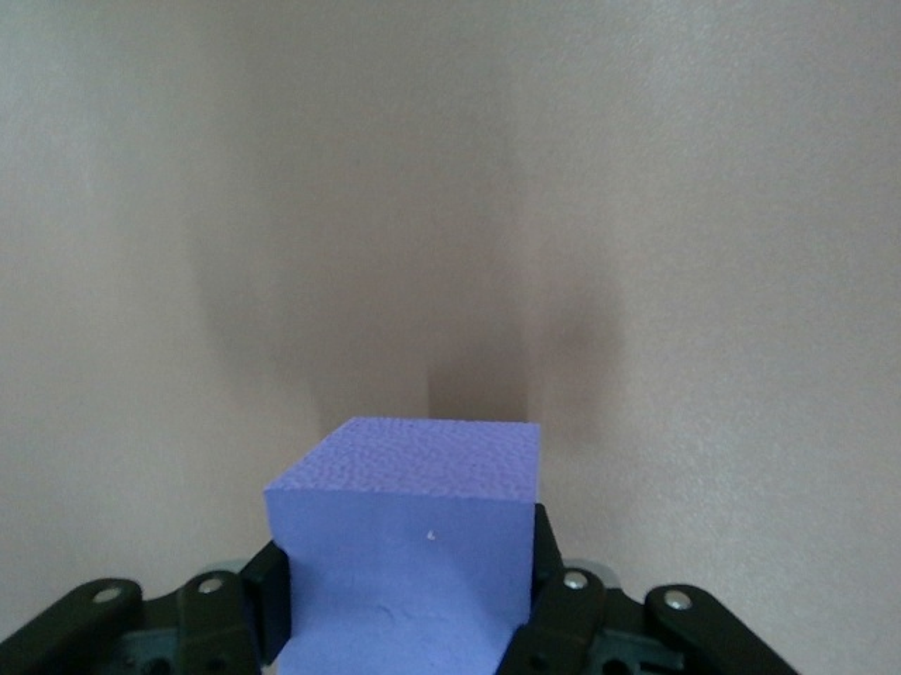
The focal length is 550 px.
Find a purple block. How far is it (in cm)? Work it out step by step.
Position in the image: (401, 521)
Endpoints: (280, 546), (531, 546)
Size in pixels = 531 - 280 = 251 px
Real size: about 5.5 cm
Distance from the camera = focal length * real size / size in pixels = 550 * 5.5 / 251 = 12.1 cm
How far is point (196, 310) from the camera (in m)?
0.206
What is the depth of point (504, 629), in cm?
11.6
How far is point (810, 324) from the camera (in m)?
0.162
